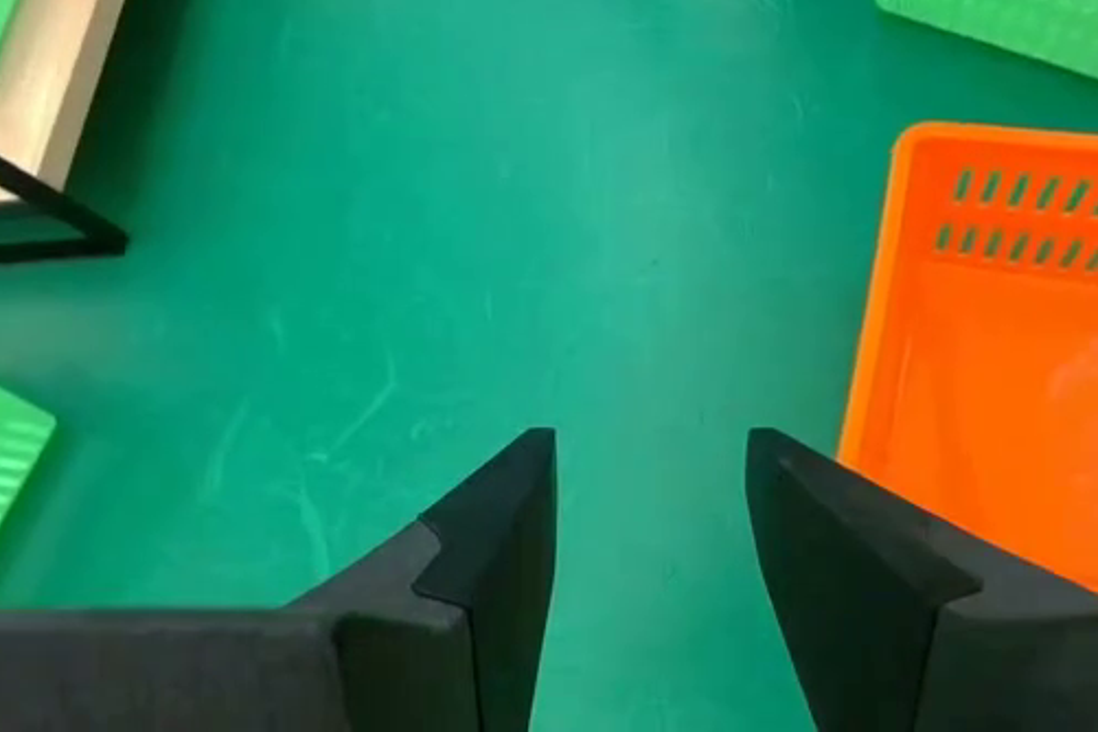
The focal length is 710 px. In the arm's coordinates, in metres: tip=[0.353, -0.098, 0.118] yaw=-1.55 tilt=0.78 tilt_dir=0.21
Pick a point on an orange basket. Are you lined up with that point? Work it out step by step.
Orange basket: pixel (1074, 360)
Going straight down, the gripper lands at: (691, 561)
Gap right in the image ≈ 0.118 m
Gap up in the image ≈ 0.055 m
Image right, in the arm's axes = (cos(yaw), sin(yaw)) = (cos(-1.55), sin(-1.55)) = (0.021, -1.000)
Image up, in the arm's axes = (-sin(yaw), cos(yaw)) = (1.000, 0.021)
Move = gap right × image right + gap up × image up = 0.118 × (0.021, -1.000) + 0.055 × (1.000, 0.021) = (0.057, -0.117) m
New position = tip + move = (0.353, -0.098) + (0.057, -0.117) = (0.410, -0.215) m
Distance to move = √(0.057² + (-0.117)²) = 0.130 m
Lined up (within 0.02 m)? 0.130 ≥ 0.02, so no
